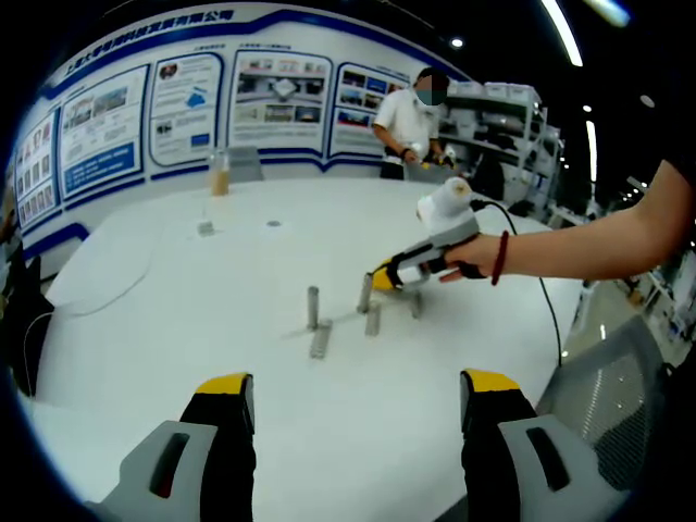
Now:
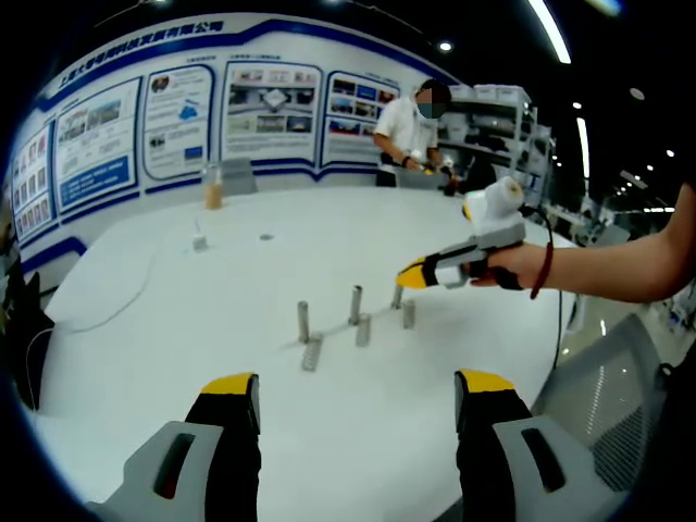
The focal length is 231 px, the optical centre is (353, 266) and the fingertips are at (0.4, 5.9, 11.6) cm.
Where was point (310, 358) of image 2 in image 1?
[319, 345]
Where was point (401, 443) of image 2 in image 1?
[406, 437]
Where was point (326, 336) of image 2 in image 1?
[335, 323]
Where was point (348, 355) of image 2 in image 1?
[357, 343]
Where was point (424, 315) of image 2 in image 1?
[432, 305]
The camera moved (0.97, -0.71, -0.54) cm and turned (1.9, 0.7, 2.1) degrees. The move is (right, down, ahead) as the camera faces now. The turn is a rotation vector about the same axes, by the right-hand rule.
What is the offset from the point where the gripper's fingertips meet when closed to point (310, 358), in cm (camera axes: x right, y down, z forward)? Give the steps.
In image 1: (319, 345)
Lens distortion: small
Corrected for the turn = (319, 345) rotated by (-1.9, -0.7, -2.1) degrees = (319, 355)
Shift in x = 319 - 310 = 9 px, too small to triangulate
Estimated depth ≈ 24.8 cm
Right of the camera ≈ -4.9 cm
Down from the camera ≈ 10.5 cm
From the fingertips = (right, down, depth) - fingertips = (-4.9, 10.5, 24.8) - (0.4, 5.9, 11.6) = (-5.3, 4.6, 13.2) cm
If I closed now, would that point be between the fingertips? no
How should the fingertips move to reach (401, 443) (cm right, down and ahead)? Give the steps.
In image 1: (406, 437)
Lens distortion: too large to triangulate
Estimated depth ≈ 16.5 cm
Right of the camera ≈ 4.5 cm
Down from the camera ≈ 16.3 cm
From the fingertips = (right, down, depth) - fingertips = (4.5, 16.3, 16.5) - (0.4, 5.9, 11.6) = (4.1, 10.4, 4.9) cm
If I closed now, would that point be between the fingertips? no
